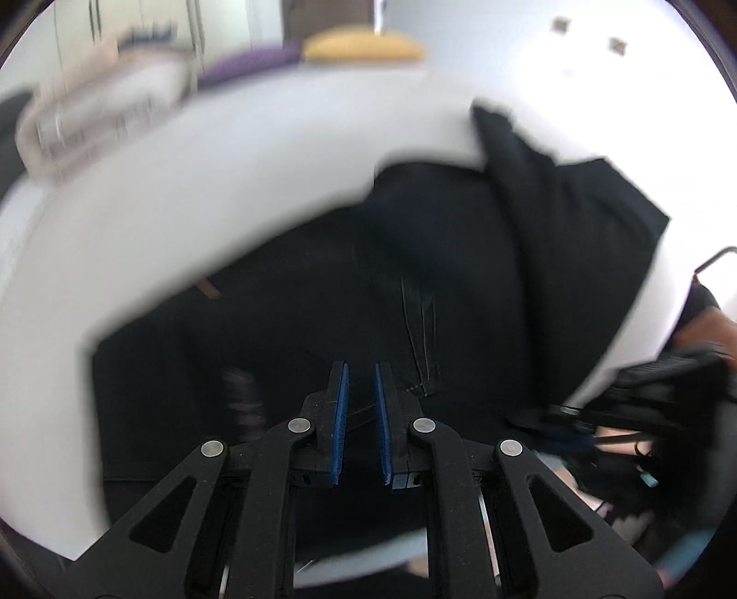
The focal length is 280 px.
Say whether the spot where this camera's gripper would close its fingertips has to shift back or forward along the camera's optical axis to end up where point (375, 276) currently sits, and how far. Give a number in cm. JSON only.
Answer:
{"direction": "forward", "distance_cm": 9.0}

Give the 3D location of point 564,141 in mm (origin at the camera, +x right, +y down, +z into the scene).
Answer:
(482, -376, 470)

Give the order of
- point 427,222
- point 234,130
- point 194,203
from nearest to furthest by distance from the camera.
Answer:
point 427,222, point 194,203, point 234,130

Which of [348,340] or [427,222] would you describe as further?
[427,222]

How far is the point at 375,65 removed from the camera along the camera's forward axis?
29.40 inches

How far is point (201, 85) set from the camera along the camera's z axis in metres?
0.738

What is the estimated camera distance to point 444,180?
0.278m

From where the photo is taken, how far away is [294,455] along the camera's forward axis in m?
0.069

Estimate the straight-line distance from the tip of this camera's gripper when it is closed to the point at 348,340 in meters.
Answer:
0.060

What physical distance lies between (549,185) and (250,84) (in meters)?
0.911

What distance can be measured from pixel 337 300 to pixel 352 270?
0.101 ft

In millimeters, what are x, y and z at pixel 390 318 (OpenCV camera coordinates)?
(21, 13, 202)

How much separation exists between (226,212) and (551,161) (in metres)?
0.468

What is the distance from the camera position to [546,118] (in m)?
0.544

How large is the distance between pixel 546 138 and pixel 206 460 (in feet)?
2.386

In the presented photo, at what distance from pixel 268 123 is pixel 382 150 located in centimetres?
25.7

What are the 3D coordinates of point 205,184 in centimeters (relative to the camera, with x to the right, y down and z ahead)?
(-22.8, -17.1, 35.1)

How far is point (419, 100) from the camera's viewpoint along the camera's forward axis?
517 mm

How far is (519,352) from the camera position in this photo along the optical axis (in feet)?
0.596

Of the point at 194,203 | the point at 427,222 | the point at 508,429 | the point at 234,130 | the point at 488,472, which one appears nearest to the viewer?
the point at 488,472

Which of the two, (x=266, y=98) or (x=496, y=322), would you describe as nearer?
(x=496, y=322)

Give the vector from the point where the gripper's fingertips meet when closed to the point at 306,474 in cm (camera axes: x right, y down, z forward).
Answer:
(-1.4, 1.2, -6.4)

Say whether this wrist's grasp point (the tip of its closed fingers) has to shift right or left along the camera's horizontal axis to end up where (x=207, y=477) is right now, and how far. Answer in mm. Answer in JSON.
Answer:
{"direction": "left", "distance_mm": 38}

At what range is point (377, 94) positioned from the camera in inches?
21.16

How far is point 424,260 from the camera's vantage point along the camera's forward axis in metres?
0.220

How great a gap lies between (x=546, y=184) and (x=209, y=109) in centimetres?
79.4
